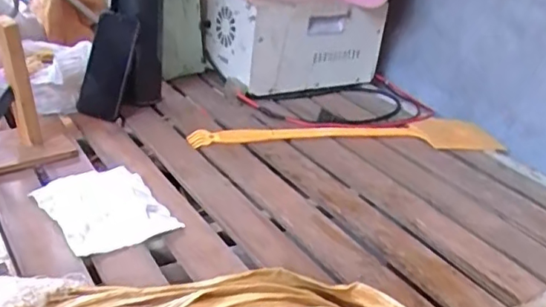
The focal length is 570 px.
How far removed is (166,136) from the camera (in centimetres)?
90.4

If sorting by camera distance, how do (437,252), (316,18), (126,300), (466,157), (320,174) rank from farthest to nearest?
(316,18) → (466,157) → (320,174) → (437,252) → (126,300)

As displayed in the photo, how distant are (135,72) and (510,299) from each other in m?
0.661

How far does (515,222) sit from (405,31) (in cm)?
54.1

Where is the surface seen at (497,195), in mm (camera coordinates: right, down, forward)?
(324, 60, 834)

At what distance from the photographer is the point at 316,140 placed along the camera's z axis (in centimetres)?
91.5

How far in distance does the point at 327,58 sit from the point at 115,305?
2.319 feet

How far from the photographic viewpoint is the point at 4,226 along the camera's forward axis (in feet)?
2.034

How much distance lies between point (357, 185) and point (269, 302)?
33.9 centimetres

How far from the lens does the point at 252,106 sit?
3.366 feet

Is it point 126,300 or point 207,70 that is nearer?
point 126,300

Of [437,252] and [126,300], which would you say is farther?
[437,252]

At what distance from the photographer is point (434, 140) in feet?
3.206

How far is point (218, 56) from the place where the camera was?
3.565ft

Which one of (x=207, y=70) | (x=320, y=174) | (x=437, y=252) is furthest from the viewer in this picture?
(x=207, y=70)

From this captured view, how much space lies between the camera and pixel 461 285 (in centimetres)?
64.3

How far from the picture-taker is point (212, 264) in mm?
640

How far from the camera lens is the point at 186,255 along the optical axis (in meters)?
0.632

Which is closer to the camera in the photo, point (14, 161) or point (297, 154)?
point (14, 161)

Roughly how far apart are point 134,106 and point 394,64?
1.892 feet

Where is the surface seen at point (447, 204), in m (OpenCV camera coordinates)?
(0.241, 0.071, 0.796)

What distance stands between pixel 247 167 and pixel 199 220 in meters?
0.163

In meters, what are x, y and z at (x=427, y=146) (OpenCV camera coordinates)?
(0.255, -0.011, 0.951)
